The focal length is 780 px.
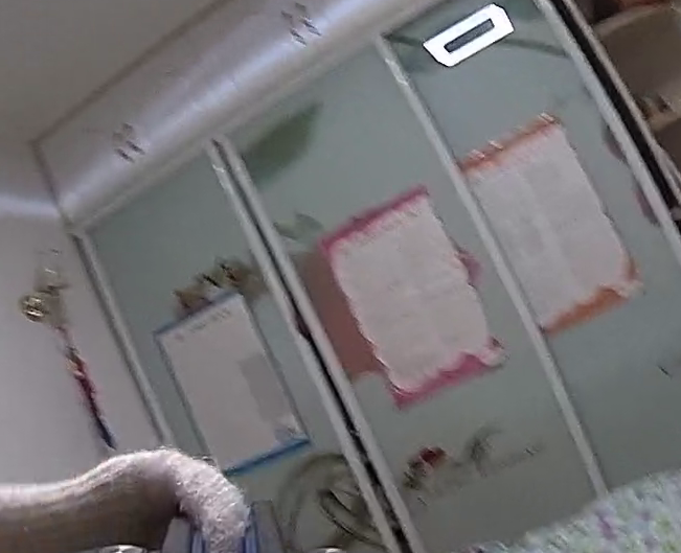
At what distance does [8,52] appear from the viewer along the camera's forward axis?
8.326 feet

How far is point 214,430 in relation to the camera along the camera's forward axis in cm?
286.9

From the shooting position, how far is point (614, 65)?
8.049 feet

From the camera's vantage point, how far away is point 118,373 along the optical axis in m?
2.876

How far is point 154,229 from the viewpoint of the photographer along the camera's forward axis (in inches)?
115.92

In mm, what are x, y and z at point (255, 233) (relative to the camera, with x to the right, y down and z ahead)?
(-302, -155, 2794)

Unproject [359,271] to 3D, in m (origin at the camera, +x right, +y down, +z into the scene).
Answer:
(0.064, -0.019, 2.666)

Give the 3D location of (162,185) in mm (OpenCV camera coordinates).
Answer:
(-673, -353, 2923)

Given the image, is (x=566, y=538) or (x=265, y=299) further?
(x=265, y=299)

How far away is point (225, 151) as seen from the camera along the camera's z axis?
9.286 ft

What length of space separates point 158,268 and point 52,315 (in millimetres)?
450

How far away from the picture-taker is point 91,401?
265.3cm

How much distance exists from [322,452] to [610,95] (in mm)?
1568

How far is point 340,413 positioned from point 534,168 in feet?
3.480

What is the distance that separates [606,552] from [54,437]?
1.851 meters

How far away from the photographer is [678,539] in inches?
44.21

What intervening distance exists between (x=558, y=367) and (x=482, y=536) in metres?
0.625

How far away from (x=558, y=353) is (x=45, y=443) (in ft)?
5.557

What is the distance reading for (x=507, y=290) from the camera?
98.44 inches
